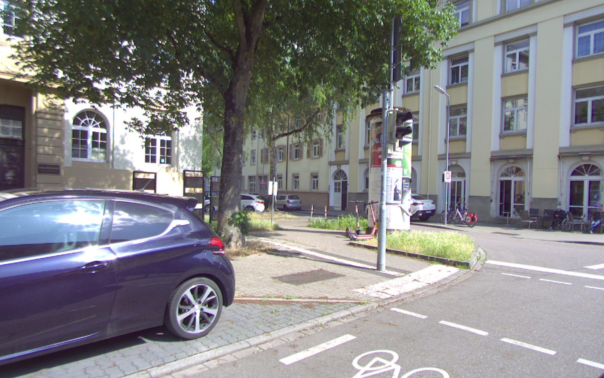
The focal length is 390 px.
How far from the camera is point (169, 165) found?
20.5 metres

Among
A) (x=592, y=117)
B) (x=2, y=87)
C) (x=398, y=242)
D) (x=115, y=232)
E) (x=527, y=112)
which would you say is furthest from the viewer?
(x=527, y=112)

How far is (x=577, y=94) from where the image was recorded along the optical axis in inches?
829

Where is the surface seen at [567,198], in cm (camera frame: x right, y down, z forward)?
(1418, 51, 2111)

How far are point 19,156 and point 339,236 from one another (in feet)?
45.3

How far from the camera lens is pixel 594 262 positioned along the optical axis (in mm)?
9495

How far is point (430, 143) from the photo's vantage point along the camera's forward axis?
27.2 metres

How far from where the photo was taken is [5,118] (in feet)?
51.4

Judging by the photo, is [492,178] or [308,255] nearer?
[308,255]

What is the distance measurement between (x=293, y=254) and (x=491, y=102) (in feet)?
67.3

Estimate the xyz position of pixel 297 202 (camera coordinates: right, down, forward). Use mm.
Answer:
(-483, 1181, 35745)

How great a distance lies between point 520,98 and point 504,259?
19.4 meters

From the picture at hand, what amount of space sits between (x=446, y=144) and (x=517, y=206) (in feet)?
19.3

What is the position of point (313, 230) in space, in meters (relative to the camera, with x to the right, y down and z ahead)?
(0.45, 1.55, 15.07)

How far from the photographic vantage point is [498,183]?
2384cm

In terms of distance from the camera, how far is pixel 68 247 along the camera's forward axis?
123 inches

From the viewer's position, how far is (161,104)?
1232 centimetres

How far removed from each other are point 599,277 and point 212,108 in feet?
35.5

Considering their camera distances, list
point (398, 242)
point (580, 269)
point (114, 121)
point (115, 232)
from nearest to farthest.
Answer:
1. point (115, 232)
2. point (580, 269)
3. point (398, 242)
4. point (114, 121)

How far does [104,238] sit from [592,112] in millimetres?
24444

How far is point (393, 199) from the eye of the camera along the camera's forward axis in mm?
12695

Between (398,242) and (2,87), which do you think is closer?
(398,242)

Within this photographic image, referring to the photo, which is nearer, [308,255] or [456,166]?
[308,255]
